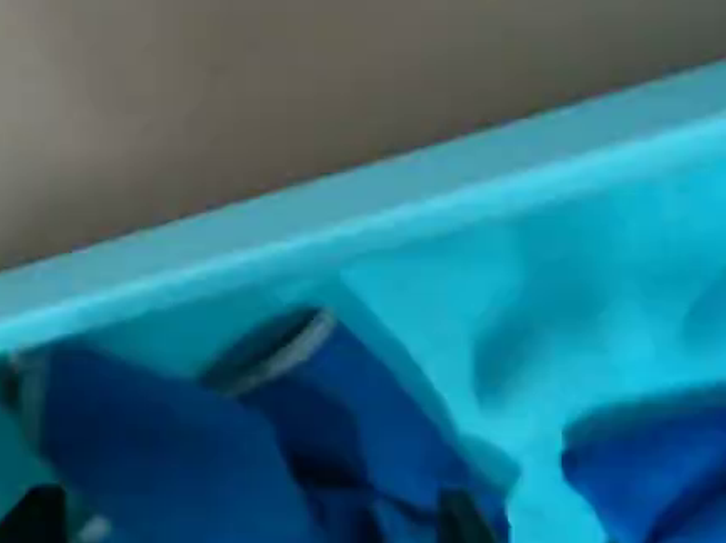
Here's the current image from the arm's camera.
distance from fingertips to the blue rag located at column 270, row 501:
0.7 cm
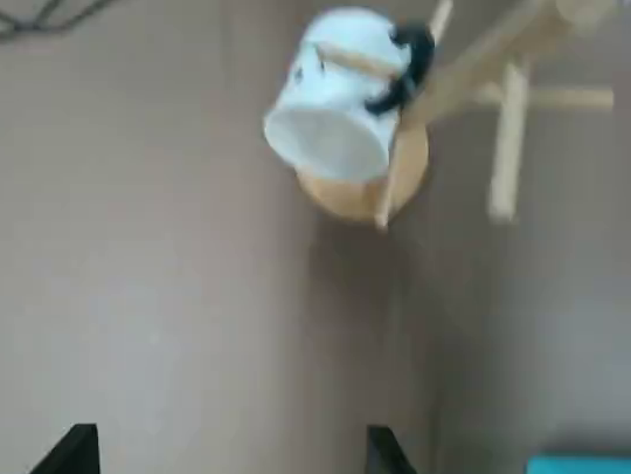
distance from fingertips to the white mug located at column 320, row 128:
21.4 cm
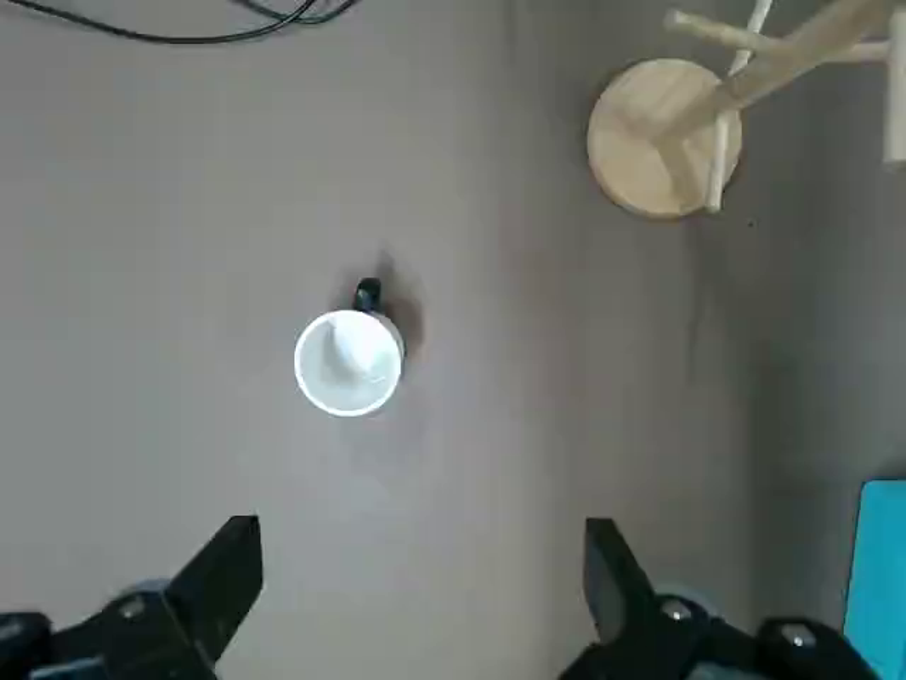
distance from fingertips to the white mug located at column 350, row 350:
43.2 cm
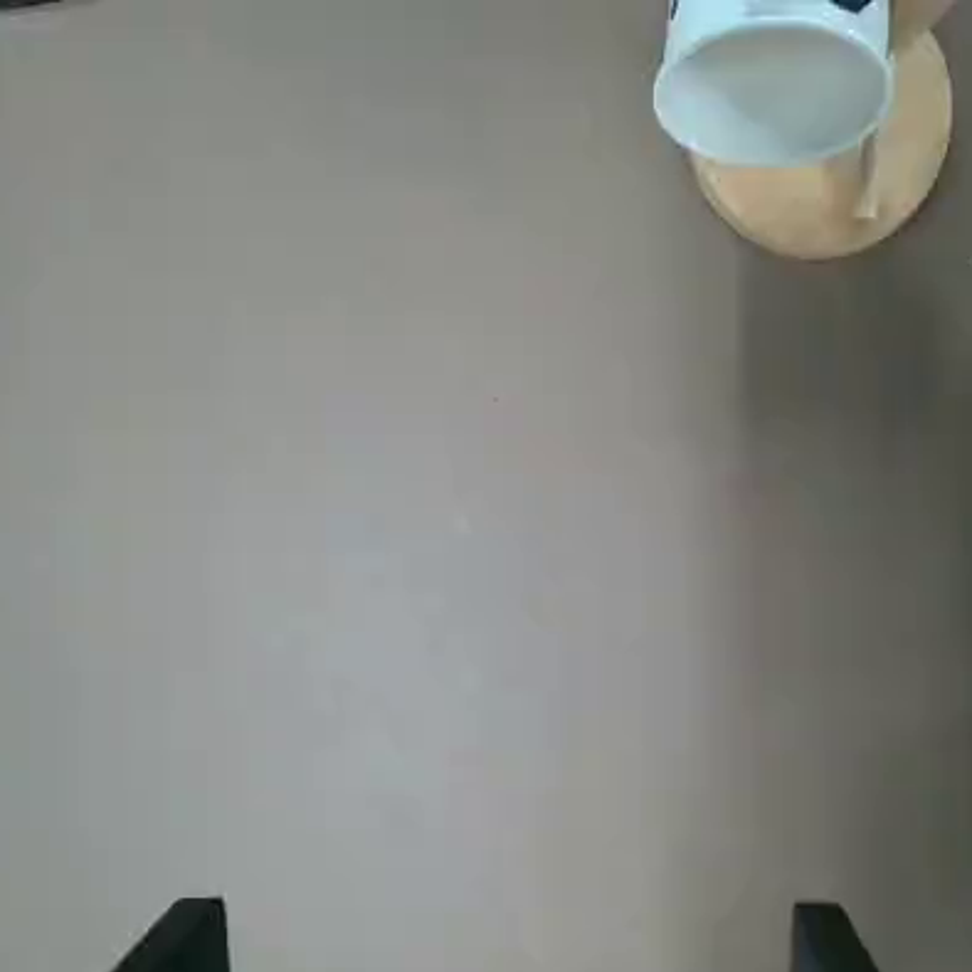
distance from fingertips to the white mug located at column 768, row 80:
33.1 cm
